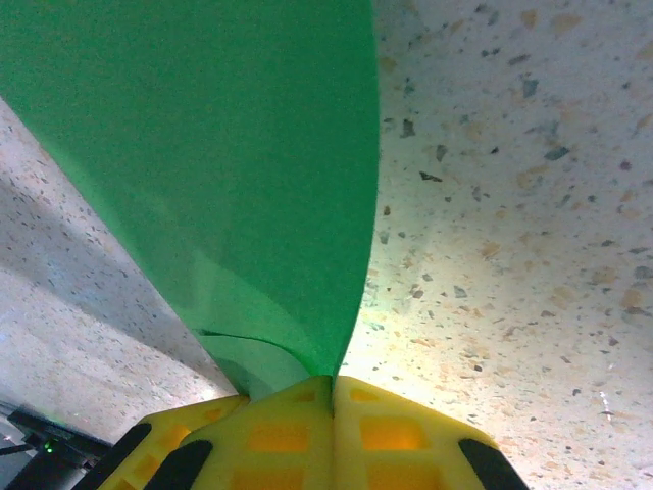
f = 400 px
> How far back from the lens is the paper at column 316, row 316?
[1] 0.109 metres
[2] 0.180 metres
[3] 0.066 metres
1
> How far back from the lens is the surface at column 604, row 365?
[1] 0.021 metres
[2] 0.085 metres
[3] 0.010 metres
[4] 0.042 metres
2
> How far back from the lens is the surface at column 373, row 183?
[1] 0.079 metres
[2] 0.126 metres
1
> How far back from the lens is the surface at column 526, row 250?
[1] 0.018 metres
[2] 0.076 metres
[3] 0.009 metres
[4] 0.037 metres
2
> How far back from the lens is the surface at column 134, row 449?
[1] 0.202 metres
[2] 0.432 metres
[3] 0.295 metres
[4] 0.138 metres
4
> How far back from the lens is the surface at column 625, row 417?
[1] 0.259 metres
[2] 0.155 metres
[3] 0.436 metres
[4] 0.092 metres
4
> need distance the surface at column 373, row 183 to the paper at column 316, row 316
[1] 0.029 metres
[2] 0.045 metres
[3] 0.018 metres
2
